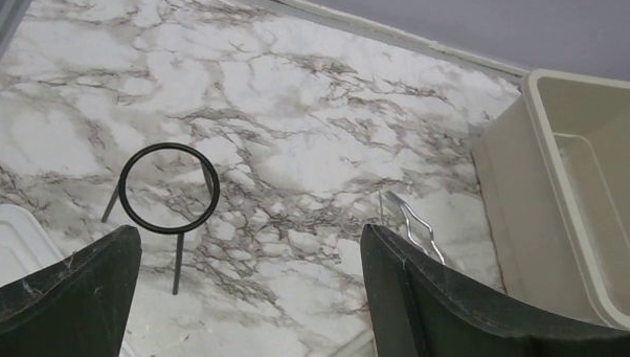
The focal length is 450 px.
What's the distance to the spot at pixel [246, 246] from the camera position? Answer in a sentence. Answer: In camera coordinates, the spot at pixel [246, 246] has a depth of 49.3 centimeters.
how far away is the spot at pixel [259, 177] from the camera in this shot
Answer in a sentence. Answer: The estimated depth of the spot at pixel [259, 177] from the camera is 53.3 centimeters.
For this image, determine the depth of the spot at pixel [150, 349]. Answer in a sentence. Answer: The estimated depth of the spot at pixel [150, 349] from the camera is 42.0 centimeters.
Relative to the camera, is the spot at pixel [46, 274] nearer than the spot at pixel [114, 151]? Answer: yes
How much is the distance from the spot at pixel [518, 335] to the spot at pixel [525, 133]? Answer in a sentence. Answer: A string stretched from the spot at pixel [518, 335] to the spot at pixel [525, 133] would measure 52.7 centimeters.
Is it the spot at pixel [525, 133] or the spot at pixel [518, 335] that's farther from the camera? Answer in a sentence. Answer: Of the spot at pixel [525, 133] and the spot at pixel [518, 335], the one with the larger depth is the spot at pixel [525, 133].
